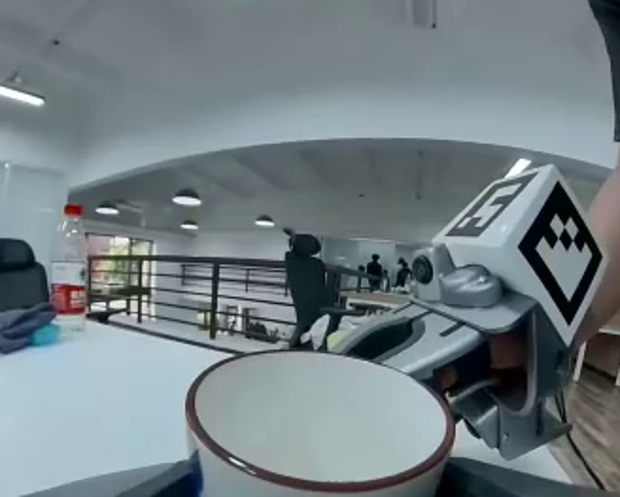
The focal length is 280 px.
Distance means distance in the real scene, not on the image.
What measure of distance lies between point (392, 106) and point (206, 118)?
1.99 m

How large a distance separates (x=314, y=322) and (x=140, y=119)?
3784 mm

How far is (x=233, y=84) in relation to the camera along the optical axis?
3.08 metres

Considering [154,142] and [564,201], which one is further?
[154,142]

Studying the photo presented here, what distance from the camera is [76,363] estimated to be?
0.33 m

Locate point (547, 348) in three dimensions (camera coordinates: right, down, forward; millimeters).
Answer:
(125, 46, 117)

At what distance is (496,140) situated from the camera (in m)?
2.14

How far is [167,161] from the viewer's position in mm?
3336

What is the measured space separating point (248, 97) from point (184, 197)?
8.474ft

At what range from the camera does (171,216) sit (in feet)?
19.44

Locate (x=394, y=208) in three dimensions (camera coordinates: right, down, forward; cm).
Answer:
(179.3, -89.1, 612.8)

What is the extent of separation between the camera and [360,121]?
8.395ft

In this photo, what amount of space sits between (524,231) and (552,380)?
0.08m

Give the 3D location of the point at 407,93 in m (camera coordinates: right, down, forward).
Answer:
(0.841, -1.412, 2.445)

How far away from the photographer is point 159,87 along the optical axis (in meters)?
3.50

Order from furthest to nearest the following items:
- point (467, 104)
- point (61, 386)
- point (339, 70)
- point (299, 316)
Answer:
point (339, 70) → point (467, 104) → point (299, 316) → point (61, 386)

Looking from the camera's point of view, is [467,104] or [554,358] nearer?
[554,358]

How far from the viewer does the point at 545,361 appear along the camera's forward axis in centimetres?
11.6

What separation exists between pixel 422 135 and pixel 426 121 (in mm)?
132

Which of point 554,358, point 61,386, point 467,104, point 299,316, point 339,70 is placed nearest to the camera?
point 554,358

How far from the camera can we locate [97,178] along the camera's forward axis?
3826 mm

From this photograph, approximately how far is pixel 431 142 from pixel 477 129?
39.6 centimetres

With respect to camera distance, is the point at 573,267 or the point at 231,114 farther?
the point at 231,114
